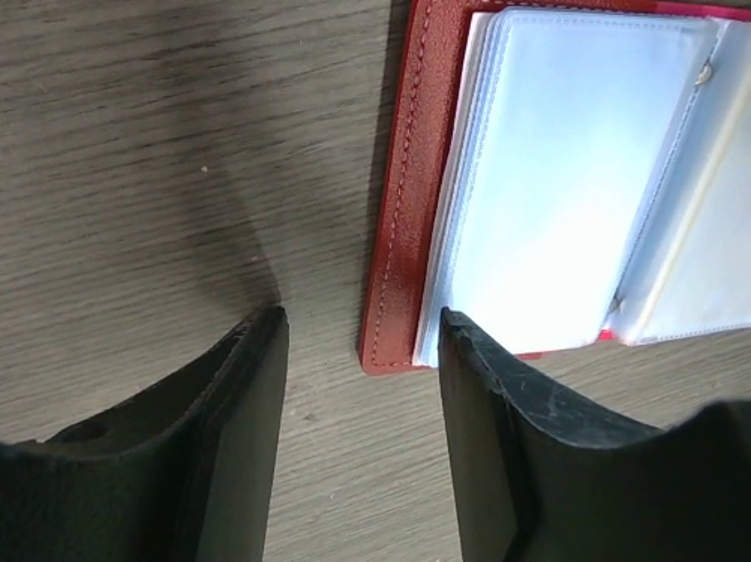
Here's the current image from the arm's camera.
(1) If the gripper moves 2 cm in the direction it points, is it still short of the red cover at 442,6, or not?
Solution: Yes.
